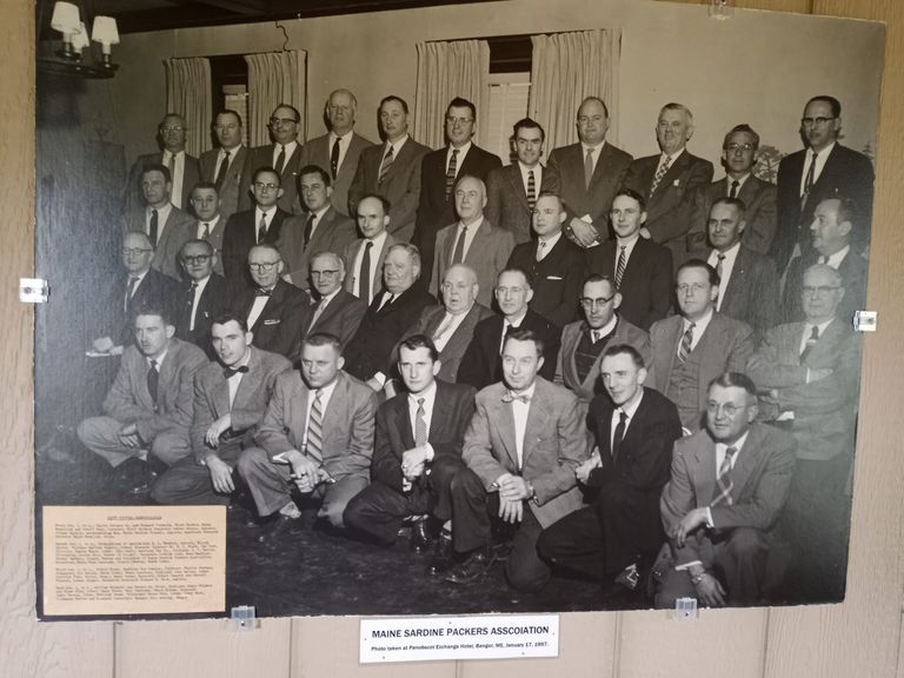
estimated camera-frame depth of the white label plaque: 94.2 cm
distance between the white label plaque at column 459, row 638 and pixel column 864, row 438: 35.3 cm
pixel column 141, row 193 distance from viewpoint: 87.4 cm
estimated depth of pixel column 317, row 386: 90.0 cm
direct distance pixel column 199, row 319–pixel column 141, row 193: 9.7 cm
